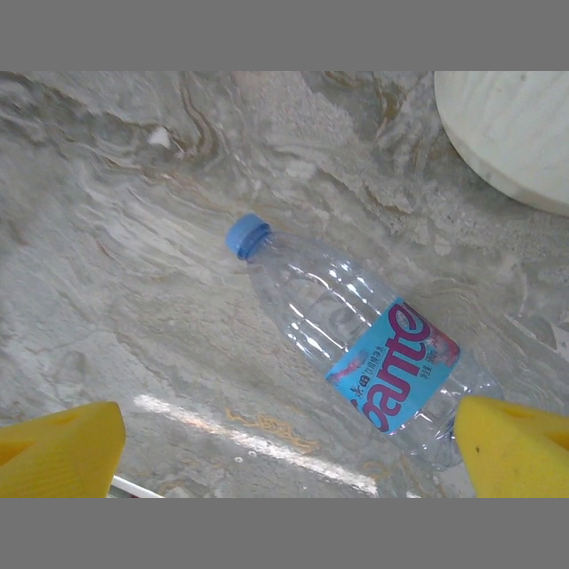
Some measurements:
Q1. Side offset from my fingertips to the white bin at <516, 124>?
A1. Estimate: 12.2 centimetres right.

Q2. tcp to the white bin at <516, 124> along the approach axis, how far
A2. Approximately 13.2 centimetres.

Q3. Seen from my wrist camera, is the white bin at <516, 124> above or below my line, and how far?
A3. That's 7.1 centimetres up, gripper frame.

